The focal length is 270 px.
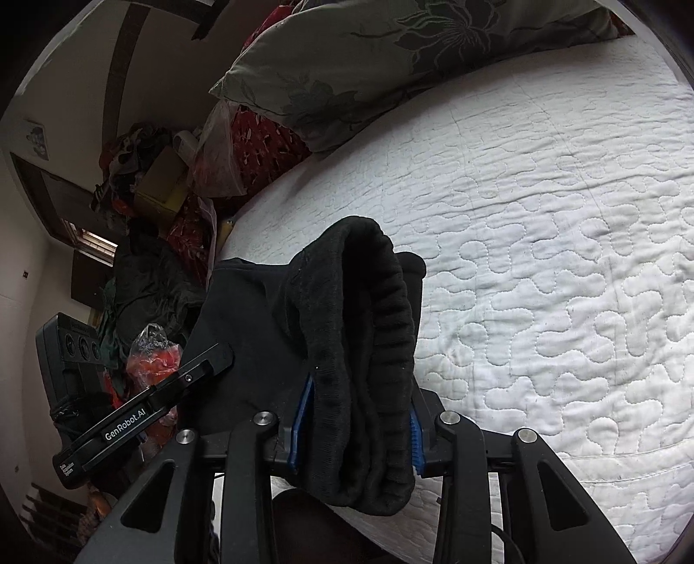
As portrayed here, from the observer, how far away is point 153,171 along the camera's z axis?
2.335ft

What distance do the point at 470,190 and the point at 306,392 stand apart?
0.198 m

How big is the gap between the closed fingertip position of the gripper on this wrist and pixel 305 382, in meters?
0.041

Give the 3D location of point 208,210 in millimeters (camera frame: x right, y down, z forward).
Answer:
(-449, -272, 702)

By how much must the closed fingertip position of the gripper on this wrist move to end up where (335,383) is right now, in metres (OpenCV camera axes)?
(-0.007, -0.011, -0.052)

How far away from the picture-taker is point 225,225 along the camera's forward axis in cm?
73.3

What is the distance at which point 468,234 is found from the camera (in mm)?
188

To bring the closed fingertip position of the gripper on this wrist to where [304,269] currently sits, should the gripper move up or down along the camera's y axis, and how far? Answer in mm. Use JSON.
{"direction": "up", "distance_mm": 47}

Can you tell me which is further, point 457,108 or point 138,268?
point 138,268

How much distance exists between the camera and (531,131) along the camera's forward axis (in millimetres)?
162

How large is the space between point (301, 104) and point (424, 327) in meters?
0.407

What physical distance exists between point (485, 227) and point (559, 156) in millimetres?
94

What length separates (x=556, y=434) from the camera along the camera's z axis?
10.7cm

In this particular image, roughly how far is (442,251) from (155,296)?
0.771 m

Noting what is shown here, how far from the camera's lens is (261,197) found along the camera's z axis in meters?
0.655

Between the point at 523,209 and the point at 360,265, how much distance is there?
14.6 centimetres

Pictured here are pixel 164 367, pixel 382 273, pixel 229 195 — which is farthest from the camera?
pixel 229 195

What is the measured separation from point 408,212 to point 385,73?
10.20 inches

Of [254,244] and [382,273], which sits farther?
[254,244]

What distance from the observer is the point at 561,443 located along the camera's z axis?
0.103m

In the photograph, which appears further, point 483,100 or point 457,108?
point 457,108

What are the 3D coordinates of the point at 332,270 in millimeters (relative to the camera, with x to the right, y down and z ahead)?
(-7, -9, 85)

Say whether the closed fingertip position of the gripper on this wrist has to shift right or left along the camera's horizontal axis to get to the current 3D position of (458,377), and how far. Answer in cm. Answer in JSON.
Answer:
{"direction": "right", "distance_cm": 6.9}

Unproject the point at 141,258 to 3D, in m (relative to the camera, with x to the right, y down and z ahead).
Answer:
(-0.685, -0.128, 0.650)

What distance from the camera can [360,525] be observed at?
0.622ft

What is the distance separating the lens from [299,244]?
1.207 ft

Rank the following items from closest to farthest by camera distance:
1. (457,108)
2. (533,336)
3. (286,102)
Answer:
1. (533,336)
2. (457,108)
3. (286,102)
